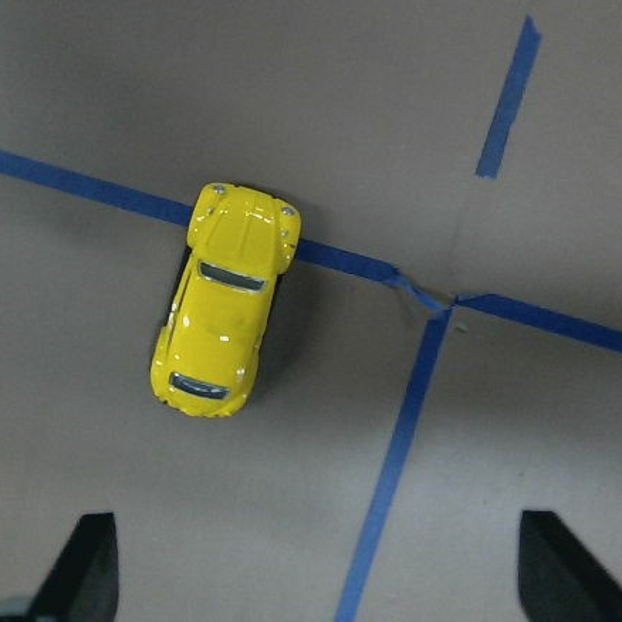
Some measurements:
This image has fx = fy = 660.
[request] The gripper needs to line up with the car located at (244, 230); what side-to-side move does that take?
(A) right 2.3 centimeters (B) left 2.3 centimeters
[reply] (B)
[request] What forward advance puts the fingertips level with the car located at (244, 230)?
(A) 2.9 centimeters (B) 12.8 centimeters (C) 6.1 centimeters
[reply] (B)
